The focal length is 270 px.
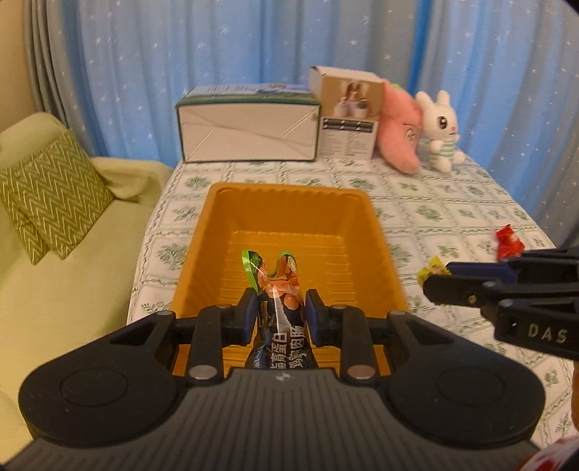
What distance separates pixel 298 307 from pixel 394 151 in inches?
19.33

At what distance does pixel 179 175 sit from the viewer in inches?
19.10

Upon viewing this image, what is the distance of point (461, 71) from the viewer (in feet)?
1.852

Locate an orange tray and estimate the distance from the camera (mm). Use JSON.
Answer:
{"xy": [376, 232], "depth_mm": 302}

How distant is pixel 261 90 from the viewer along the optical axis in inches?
20.84

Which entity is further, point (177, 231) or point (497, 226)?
point (497, 226)

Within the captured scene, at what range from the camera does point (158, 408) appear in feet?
0.146

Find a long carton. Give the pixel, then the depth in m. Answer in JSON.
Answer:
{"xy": [250, 130], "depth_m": 0.491}

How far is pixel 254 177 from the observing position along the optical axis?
48.8 centimetres

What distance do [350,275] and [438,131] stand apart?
0.419 meters

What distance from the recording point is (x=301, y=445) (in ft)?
0.126

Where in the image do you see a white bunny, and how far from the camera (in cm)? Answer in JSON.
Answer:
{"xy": [442, 130], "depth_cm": 50.1}

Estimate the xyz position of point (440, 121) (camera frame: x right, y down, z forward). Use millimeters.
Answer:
(350, -239, 492)

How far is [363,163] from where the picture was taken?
21.74 inches

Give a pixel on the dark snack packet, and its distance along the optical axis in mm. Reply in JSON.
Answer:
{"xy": [279, 326], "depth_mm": 133}

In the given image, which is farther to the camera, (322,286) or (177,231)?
(177,231)

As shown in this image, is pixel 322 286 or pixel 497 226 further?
pixel 497 226

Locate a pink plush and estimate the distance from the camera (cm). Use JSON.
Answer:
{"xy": [400, 134], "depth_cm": 52.7}

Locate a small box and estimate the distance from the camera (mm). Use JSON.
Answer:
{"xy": [347, 120], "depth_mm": 508}

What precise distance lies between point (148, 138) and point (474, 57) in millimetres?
1237

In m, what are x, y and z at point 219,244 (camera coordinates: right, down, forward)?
(-0.078, 0.018, 0.326)

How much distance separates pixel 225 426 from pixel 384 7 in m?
0.824

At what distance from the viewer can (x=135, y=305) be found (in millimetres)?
276
